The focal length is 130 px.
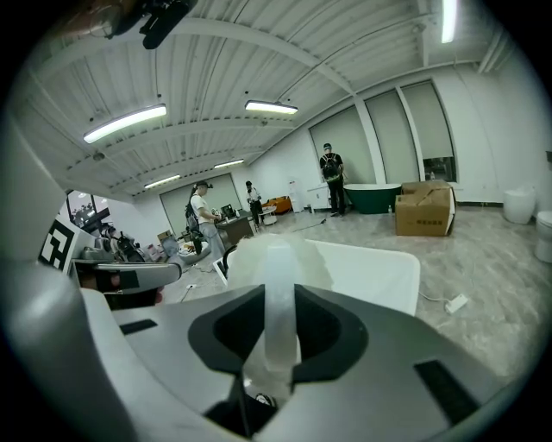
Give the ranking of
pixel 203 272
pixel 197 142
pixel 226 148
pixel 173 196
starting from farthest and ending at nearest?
pixel 173 196, pixel 226 148, pixel 197 142, pixel 203 272

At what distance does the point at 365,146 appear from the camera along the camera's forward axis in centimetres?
245.8

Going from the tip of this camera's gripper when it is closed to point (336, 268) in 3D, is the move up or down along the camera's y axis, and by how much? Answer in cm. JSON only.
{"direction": "down", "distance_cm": 28.6}

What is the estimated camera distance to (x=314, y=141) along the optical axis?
3402mm

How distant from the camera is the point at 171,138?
1.997m

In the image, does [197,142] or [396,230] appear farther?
[197,142]

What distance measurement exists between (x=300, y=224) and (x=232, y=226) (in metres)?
1.749

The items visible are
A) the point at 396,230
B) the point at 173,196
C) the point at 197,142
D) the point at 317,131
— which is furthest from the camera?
the point at 173,196

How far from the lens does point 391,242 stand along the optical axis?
1.401 meters

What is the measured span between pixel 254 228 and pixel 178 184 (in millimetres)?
3866

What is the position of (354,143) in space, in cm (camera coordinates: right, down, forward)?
(182.3, -189.1, 261.4)

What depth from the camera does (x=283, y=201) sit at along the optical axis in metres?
4.936

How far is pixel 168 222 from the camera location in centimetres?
443.2

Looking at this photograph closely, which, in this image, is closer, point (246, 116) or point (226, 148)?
point (246, 116)

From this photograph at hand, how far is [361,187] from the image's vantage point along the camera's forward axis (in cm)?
261.3

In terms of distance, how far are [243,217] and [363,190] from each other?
7.839 feet

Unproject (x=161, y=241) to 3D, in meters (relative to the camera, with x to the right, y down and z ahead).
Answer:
(-4.435, 0.727, 3.906)

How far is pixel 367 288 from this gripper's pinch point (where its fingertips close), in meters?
0.907

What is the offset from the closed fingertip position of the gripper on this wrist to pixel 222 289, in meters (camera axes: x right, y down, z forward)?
(-0.778, 0.888, 1.507)

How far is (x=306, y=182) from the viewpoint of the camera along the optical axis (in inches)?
163.44

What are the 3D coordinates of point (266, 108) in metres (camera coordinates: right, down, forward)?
(-0.222, -2.027, 1.886)

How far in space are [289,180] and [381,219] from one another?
340.2 centimetres

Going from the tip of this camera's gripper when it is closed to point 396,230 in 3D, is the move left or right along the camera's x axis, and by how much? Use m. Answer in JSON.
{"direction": "right", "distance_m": 1.640}

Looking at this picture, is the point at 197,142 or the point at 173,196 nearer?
the point at 197,142

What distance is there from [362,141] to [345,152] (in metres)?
0.521

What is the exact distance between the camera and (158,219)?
419.1 centimetres

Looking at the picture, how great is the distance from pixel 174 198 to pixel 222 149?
3.000 meters
